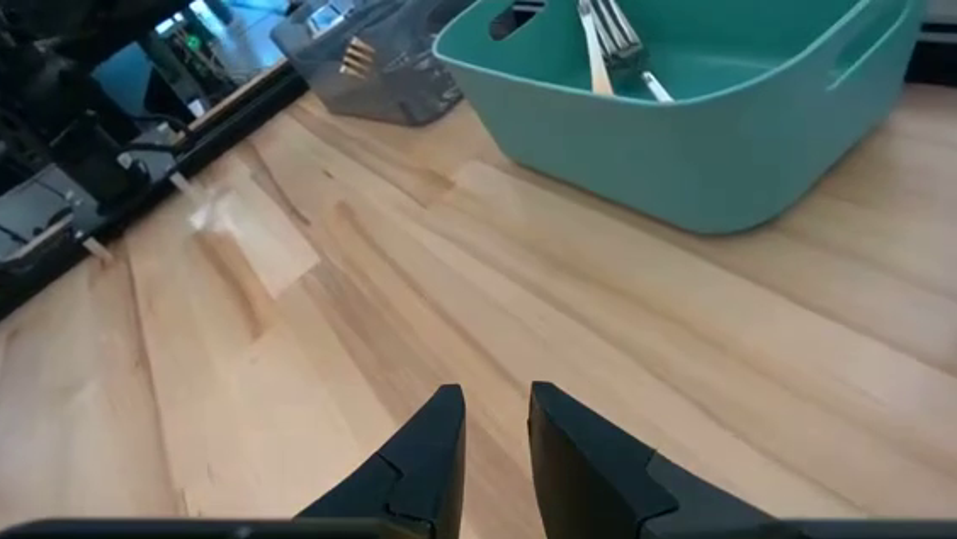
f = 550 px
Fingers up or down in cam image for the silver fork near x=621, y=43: up
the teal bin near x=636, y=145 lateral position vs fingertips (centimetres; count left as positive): -6.2
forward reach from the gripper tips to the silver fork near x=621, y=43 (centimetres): 26.7
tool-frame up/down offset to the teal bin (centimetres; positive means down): -4.0
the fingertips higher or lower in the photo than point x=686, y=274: lower
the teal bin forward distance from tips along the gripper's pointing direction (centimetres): 12.8
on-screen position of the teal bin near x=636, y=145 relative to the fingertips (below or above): above
